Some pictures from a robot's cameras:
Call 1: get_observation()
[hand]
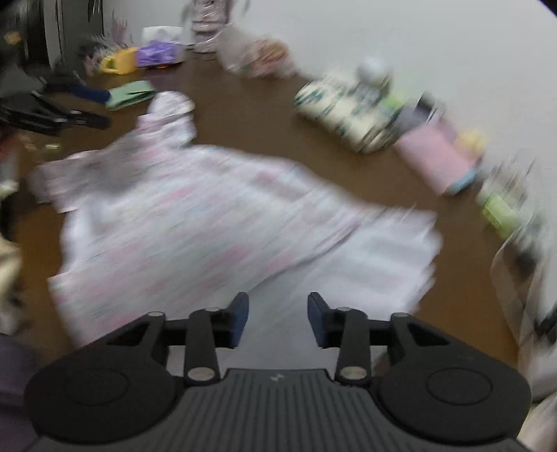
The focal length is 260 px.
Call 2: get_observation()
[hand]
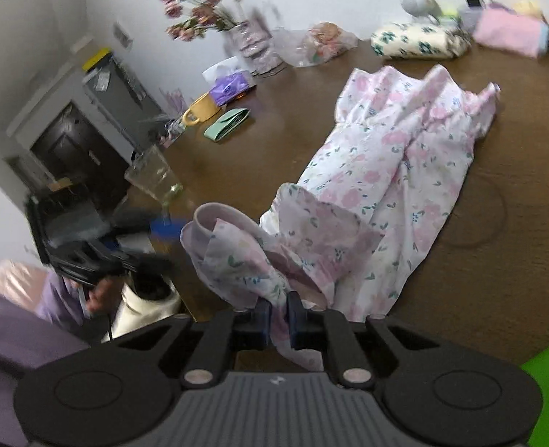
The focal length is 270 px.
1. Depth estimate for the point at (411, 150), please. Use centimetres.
Its depth is about 24.3 cm.
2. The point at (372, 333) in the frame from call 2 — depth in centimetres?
That's 7.6 cm.
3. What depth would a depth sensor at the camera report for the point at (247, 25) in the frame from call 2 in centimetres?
Close to 86.4 cm.
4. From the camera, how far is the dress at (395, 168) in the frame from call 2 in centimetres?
Close to 23.6 cm.
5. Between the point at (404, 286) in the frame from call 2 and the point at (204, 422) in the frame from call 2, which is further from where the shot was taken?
Probably the point at (404, 286) in the frame from call 2.
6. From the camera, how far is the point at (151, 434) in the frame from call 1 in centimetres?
3.4 cm or so.
